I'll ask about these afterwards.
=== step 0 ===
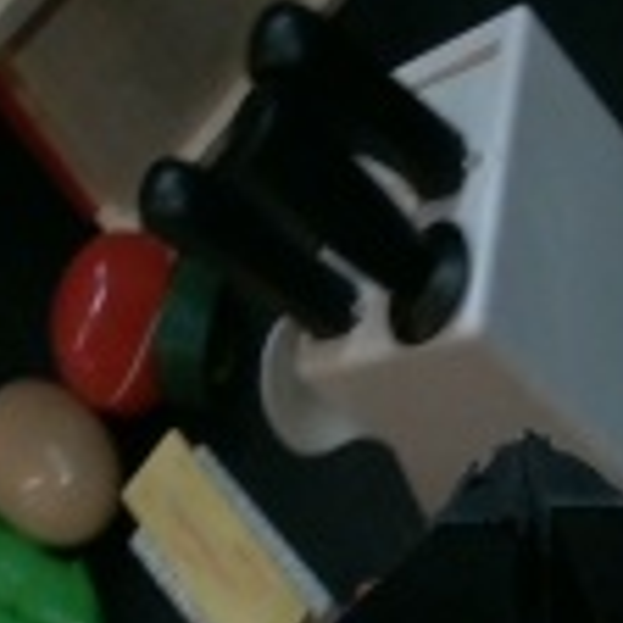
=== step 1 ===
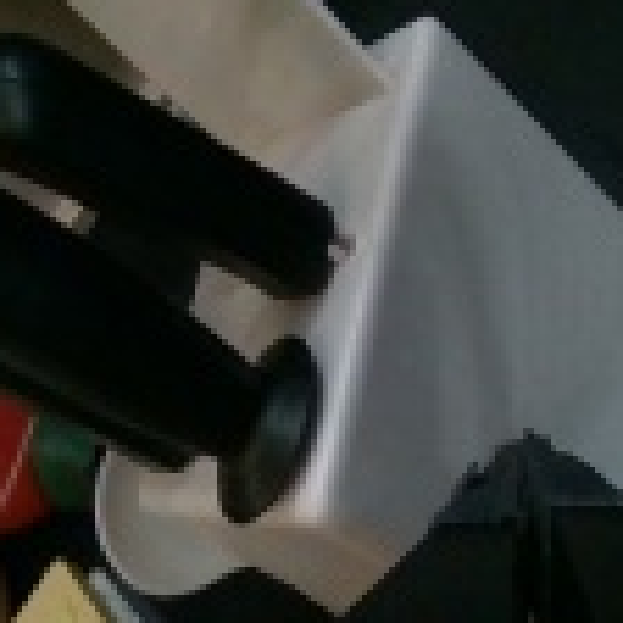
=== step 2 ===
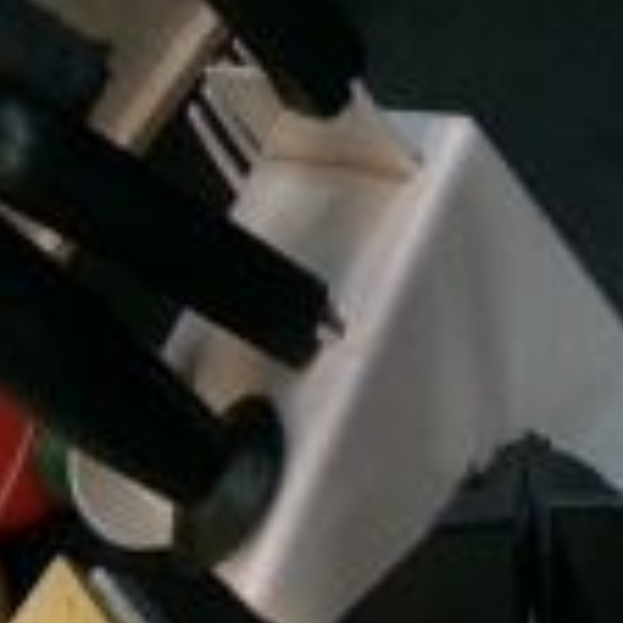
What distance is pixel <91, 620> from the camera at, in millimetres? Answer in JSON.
{"value_mm": 261}
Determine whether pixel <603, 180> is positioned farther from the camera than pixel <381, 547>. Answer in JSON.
{"value": true}
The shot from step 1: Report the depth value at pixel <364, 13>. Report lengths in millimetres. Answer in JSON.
{"value_mm": 332}
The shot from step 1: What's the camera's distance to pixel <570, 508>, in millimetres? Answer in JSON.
{"value_mm": 109}
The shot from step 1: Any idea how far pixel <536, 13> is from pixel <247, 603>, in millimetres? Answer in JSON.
{"value_mm": 182}
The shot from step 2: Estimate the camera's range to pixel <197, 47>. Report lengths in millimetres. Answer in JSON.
{"value_mm": 329}
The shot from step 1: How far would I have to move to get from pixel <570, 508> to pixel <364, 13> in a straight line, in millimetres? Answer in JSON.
{"value_mm": 246}
